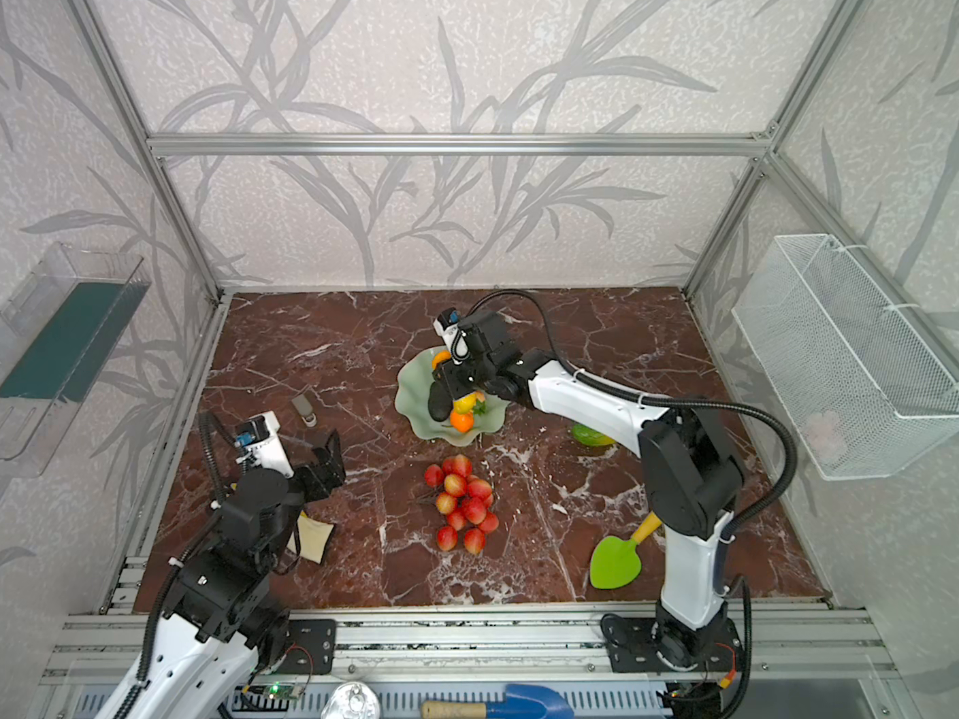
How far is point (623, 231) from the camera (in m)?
1.164
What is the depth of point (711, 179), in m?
1.055
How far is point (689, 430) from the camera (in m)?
0.566
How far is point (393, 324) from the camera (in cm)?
117.6
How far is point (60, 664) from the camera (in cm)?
74.4
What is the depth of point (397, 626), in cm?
78.6
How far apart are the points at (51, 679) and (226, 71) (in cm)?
100.1
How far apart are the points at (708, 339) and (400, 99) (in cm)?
89.4
